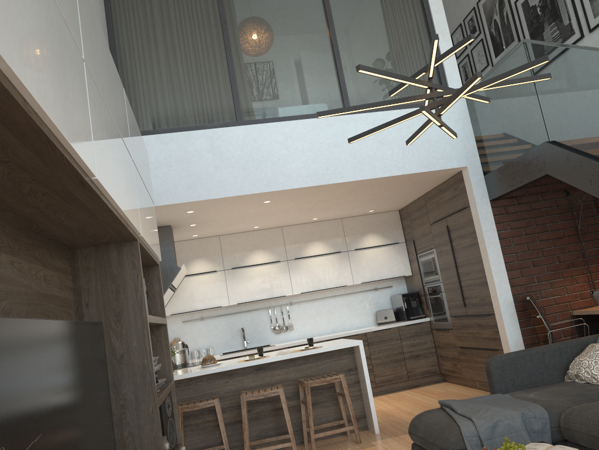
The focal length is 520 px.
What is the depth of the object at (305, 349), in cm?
499.2
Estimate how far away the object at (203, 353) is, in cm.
689.9
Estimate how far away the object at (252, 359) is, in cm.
492.4
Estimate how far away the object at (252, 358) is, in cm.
488.7
